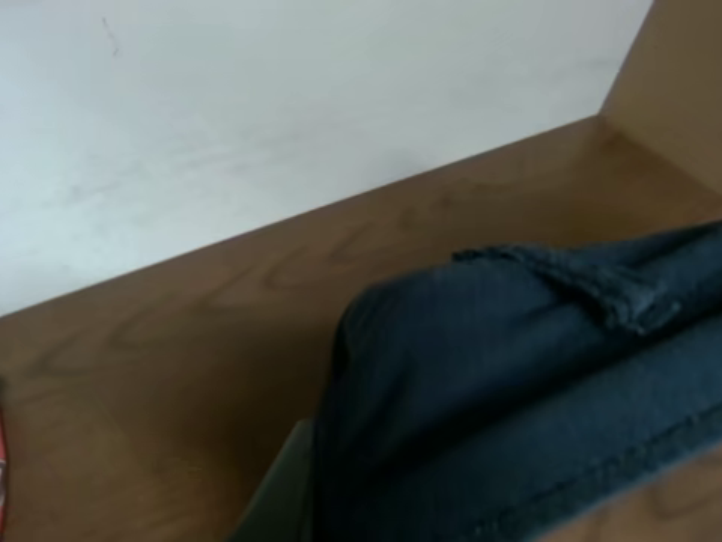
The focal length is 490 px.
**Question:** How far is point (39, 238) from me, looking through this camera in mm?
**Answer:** 547 mm.

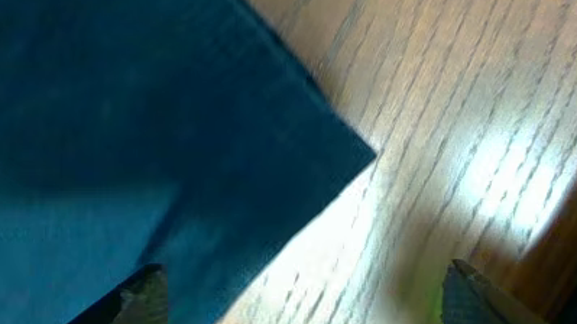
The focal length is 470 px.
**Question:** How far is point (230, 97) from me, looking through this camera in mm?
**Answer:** 139 mm.

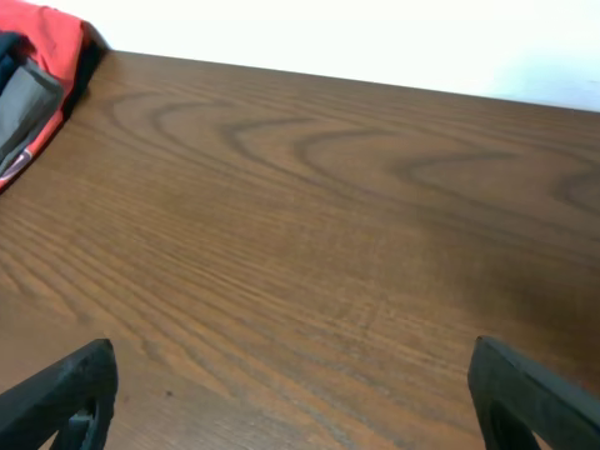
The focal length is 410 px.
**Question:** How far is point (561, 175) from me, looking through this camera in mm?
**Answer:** 354 mm.

